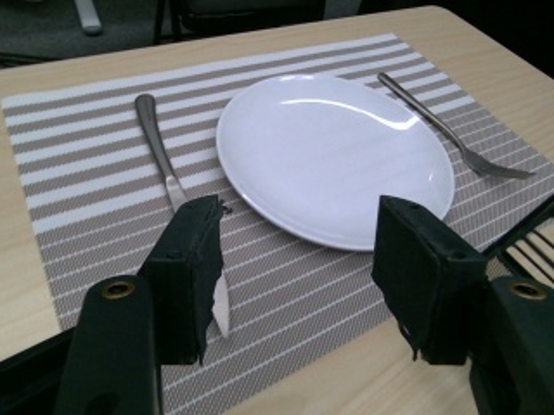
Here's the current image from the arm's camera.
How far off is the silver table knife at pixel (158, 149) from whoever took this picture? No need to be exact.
~30 cm
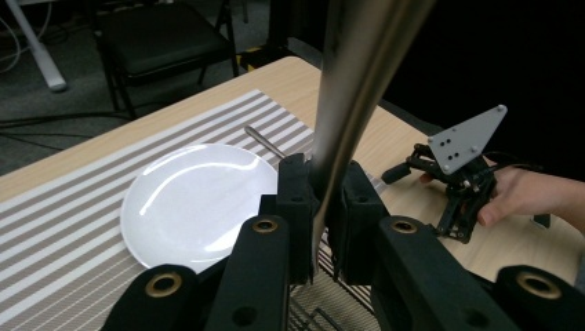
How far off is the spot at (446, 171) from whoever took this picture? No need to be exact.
~32 cm
